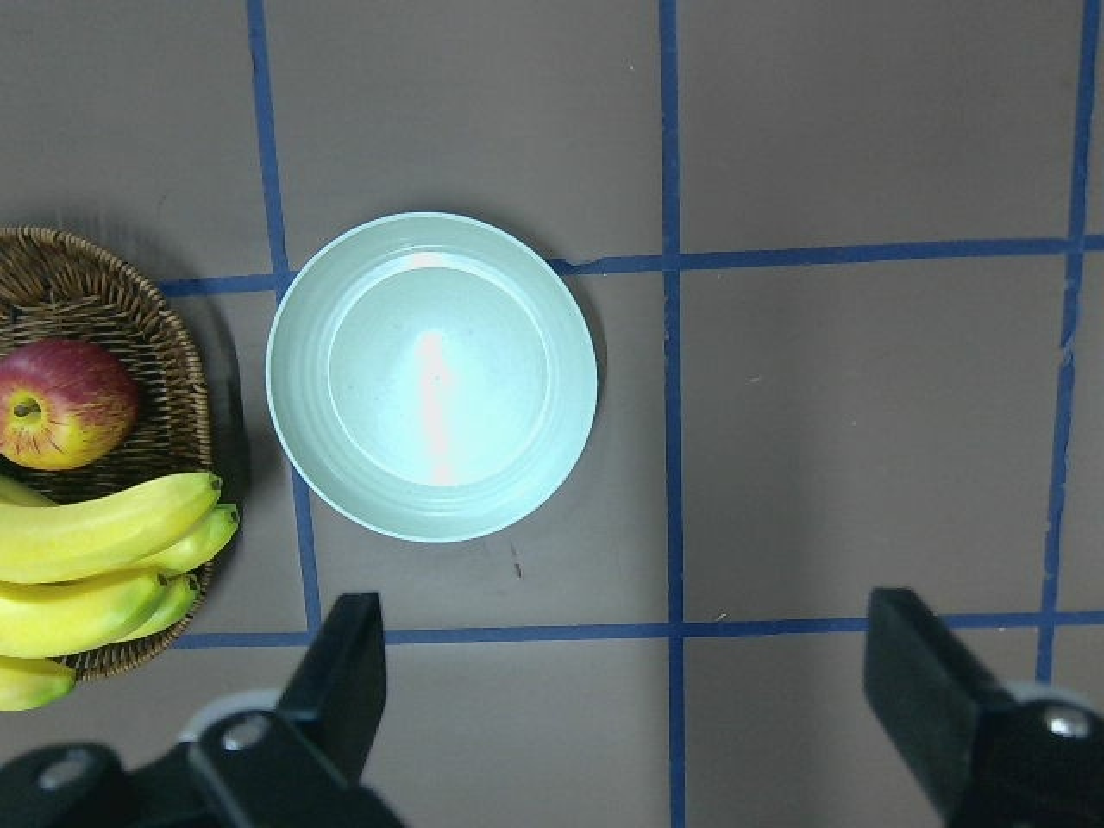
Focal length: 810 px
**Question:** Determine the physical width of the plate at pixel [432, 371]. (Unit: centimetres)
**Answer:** Looks like 20 cm.

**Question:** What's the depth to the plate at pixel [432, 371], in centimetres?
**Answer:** Around 50 cm.

